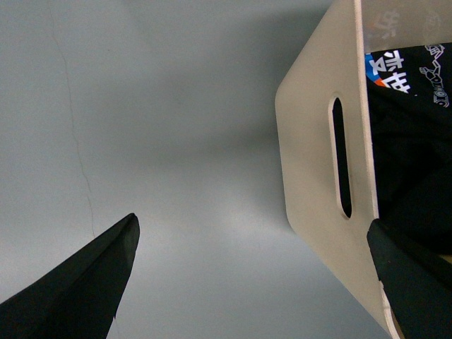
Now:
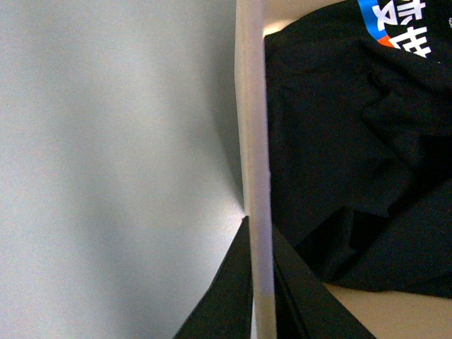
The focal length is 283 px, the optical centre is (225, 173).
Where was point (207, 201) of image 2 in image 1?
[241, 186]
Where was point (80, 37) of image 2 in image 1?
[122, 44]
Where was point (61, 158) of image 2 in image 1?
[106, 152]
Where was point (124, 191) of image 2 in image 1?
[165, 180]
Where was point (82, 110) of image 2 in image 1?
[124, 108]
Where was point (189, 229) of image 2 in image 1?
[226, 212]
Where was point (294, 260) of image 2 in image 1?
on the gripper
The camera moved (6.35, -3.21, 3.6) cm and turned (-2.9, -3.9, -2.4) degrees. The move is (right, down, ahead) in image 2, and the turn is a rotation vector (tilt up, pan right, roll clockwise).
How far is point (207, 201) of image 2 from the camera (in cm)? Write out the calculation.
Same point in image 1: (241, 186)
Lens distortion: small
With the camera's turn undone = (241, 186) rotated by (2.9, 3.9, 2.4) degrees = (260, 173)
Shift in x = 260 - 207 = 53 px
Pixels from centre = 260 - 225 = 35 px
Depth = (focal length · move right - pixels from centre · move ahead) / shift = (283 · 6.35 - 35 · 3.6) / 53 = (1797.05 - 126) / 53 = 1671.05 / 53 = 31.5 cm
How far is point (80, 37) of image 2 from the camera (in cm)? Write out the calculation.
Same point in image 1: (122, 44)
Lens distortion: small
With the camera's turn undone = (122, 44) rotated by (2.9, 3.9, 2.4) degrees = (147, 25)
Shift in x = 147 - 80 = 67 px
Pixels from centre = 147 - 225 = -78 px
Depth = (focal length · move right - pixels from centre · move ahead) / shift = (283 · 6.35 - (-78) · 3.6) / 67 = (1797.05 - (-280.8)) / 67 = 2077.85 / 67 = 31.0 cm
